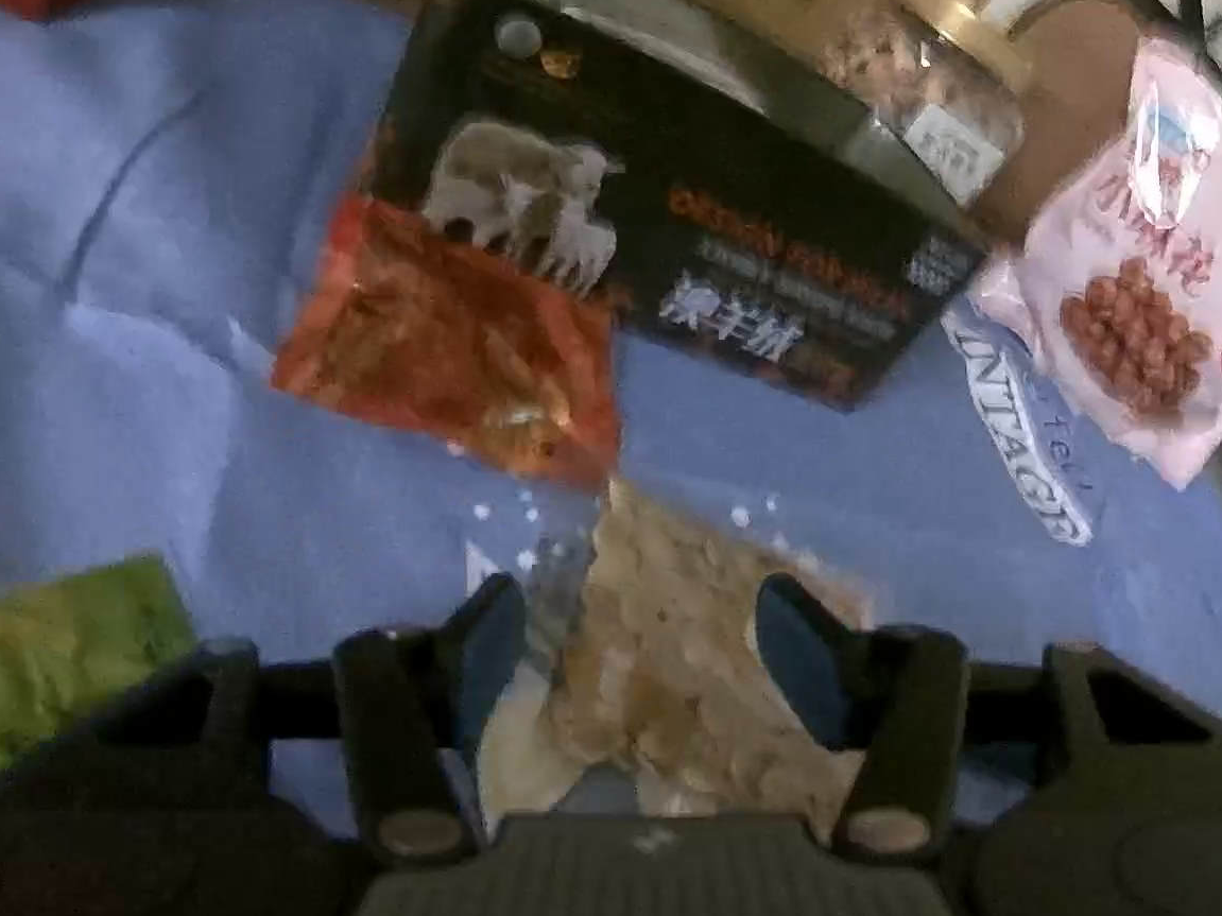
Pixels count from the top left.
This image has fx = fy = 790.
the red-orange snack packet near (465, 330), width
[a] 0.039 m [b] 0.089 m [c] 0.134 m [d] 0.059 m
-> [b] 0.089 m
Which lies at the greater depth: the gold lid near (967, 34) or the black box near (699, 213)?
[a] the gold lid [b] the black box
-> [a] the gold lid
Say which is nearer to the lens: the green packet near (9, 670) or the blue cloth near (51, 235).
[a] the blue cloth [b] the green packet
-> [b] the green packet
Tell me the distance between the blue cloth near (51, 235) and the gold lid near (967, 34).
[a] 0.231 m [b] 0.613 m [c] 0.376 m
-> [c] 0.376 m
